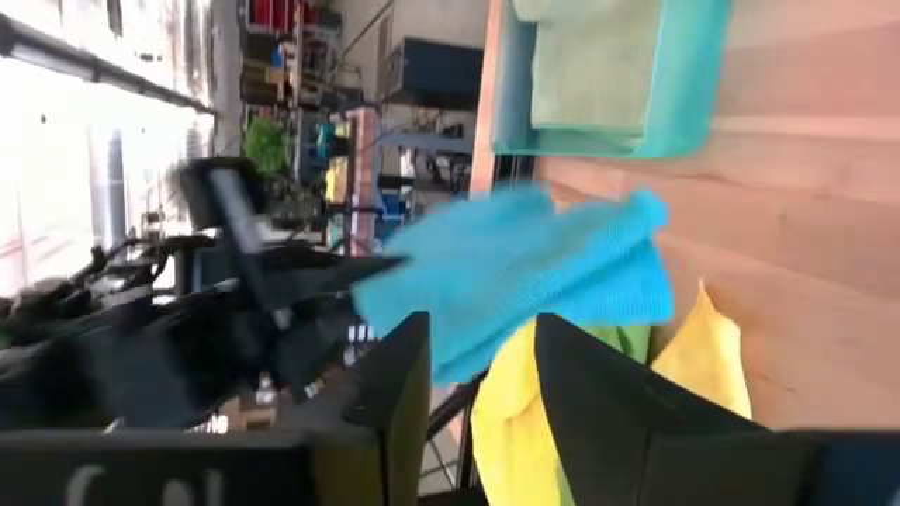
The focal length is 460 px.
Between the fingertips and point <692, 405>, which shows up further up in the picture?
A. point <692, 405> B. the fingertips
B

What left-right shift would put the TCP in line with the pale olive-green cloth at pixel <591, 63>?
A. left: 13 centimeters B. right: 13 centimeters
B

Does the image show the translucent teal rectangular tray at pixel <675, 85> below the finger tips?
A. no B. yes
A

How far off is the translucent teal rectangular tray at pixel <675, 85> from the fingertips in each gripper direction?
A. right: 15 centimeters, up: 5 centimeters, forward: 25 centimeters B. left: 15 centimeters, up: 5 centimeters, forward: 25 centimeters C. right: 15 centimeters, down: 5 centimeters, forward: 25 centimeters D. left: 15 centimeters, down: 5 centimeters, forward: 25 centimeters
A

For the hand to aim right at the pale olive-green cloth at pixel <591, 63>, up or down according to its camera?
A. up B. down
A

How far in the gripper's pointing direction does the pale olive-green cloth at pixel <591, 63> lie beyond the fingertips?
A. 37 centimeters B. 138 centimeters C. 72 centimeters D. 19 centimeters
A

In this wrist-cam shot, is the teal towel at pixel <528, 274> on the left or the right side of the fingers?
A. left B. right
B

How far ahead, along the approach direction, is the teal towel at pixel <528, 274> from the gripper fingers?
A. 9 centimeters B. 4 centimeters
A

